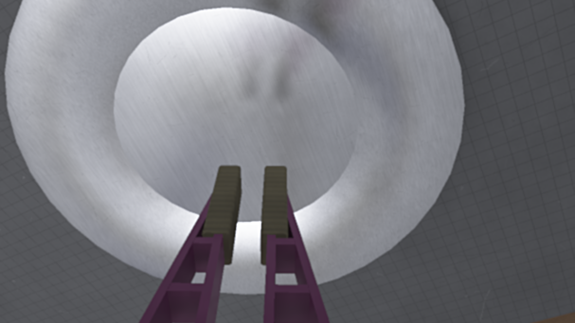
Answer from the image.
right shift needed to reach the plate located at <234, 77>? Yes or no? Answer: No.
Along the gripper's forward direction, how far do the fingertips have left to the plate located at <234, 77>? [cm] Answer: 4.4 centimetres.
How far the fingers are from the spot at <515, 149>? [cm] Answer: 13.9 centimetres.
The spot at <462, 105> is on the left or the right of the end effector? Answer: Right.
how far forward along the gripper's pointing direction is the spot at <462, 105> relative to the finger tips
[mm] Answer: 31 millimetres.
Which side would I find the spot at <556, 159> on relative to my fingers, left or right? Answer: Right.
